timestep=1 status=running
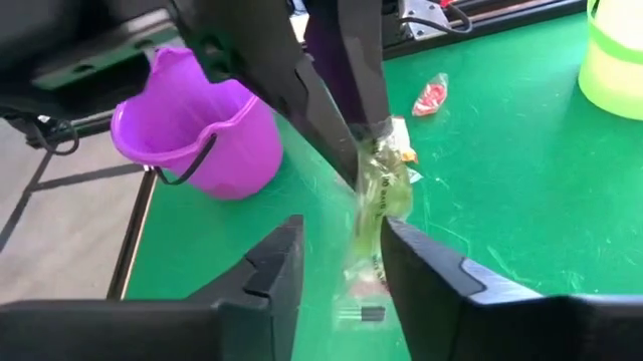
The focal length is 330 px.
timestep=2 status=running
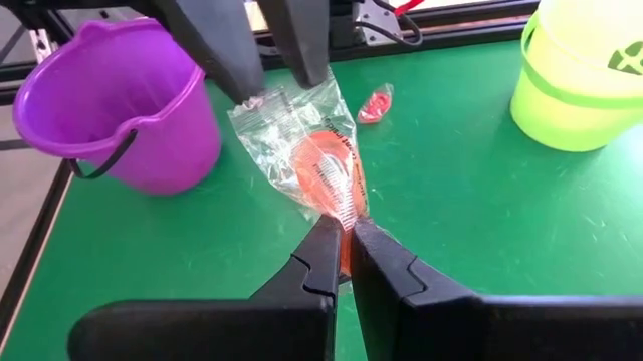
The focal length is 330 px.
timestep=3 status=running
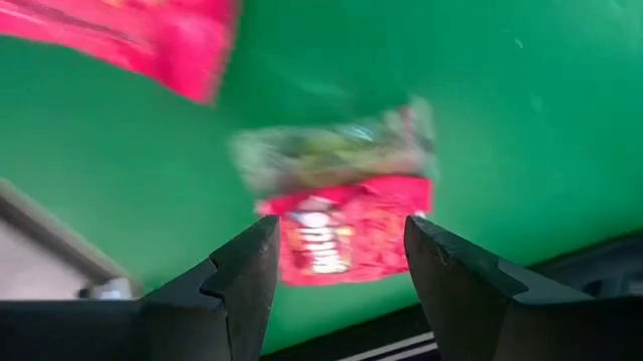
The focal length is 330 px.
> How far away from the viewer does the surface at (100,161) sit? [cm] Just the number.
13.6
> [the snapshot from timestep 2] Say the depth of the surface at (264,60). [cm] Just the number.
45.5
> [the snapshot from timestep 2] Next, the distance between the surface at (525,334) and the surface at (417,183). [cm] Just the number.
32.3
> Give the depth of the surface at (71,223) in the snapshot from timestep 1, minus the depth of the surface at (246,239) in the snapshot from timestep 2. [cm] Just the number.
134.3
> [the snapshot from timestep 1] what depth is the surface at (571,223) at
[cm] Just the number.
28.8
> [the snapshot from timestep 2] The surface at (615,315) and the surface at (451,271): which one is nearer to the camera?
surface at (615,315)
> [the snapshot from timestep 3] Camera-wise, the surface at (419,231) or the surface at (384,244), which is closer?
surface at (419,231)
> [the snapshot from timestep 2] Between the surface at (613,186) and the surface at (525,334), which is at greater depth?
surface at (613,186)
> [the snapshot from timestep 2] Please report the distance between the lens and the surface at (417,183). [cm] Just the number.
34.9
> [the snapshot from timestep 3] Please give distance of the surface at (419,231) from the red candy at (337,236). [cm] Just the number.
6.4
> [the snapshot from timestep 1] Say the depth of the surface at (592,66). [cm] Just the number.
32.7
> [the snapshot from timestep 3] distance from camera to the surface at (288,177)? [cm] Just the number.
14.2
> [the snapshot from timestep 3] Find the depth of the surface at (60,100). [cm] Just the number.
12.0
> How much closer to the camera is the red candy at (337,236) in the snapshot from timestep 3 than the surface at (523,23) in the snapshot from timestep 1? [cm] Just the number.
28.2
